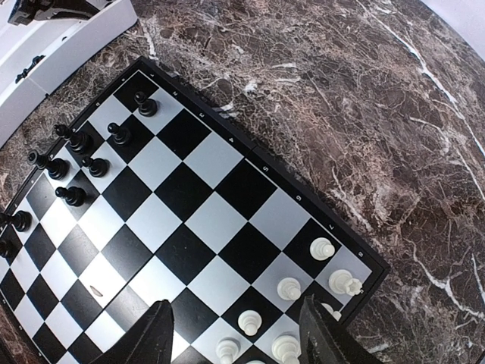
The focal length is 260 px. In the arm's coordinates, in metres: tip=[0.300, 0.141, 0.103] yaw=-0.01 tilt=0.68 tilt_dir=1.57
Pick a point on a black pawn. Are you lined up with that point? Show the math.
Black pawn: pixel (74, 195)
Spot straight below the gripper: (237, 284)
Offset right in the picture ≈ -0.128 m
Offset up in the picture ≈ 0.061 m
Picture right, in the arm's axes = (cos(yaw), sin(yaw)) = (cos(-0.01), sin(-0.01)) = (1.000, -0.010)
Picture up, in the arm's axes = (-sin(yaw), cos(yaw)) = (0.010, 1.000)
Move = offset right × picture right + offset up × picture up = -0.128 × (1.000, -0.010) + 0.061 × (0.010, 1.000) = (-0.127, 0.062) m
Goal = tip + move = (0.300, 0.141) + (-0.127, 0.062) = (0.173, 0.203) m
Length of the move = √((-0.127)² + 0.062²) = 0.141 m
Lined up (within 0.02 m)? 0.141 ≥ 0.02, so no
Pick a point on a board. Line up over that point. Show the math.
Board: pixel (194, 221)
Spot straight below the gripper: (237, 284)
Offset right in the picture ≈ -0.029 m
Offset up in the picture ≈ 0.044 m
Picture right, in the arm's axes = (cos(yaw), sin(yaw)) = (cos(-0.01), sin(-0.01)) = (1.000, -0.010)
Picture up, in the arm's axes = (-sin(yaw), cos(yaw)) = (0.010, 1.000)
Move = offset right × picture right + offset up × picture up = -0.029 × (1.000, -0.010) + 0.044 × (0.010, 1.000) = (-0.029, 0.044) m
Goal = tip + move = (0.300, 0.141) + (-0.029, 0.044) = (0.271, 0.185) m
Length of the move = √((-0.029)² + 0.044²) = 0.053 m
Lined up to begin with (within 0.02 m)? 0.053 ≥ 0.02, so no
